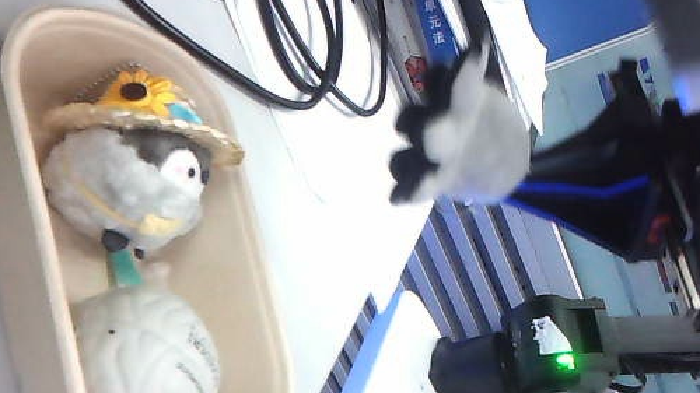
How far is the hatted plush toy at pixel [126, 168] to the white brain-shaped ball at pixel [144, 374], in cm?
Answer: Roughly 7.3 cm.
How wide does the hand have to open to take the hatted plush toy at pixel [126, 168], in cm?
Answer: Roughly 6.6 cm.
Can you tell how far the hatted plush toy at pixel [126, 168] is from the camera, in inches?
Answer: 9.1 in from the camera.
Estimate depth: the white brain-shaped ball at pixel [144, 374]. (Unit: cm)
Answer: Approximately 21.8 cm.
